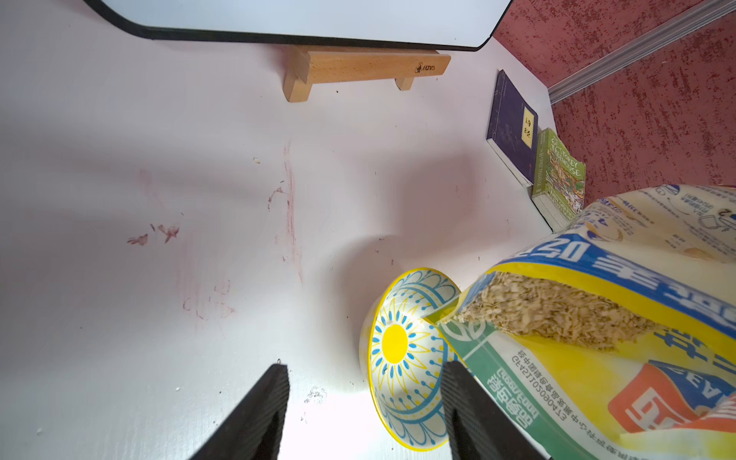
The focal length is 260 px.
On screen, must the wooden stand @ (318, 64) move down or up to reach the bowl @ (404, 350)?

Down.

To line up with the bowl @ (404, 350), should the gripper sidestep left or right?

Right.

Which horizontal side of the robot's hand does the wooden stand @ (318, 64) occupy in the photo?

Left.

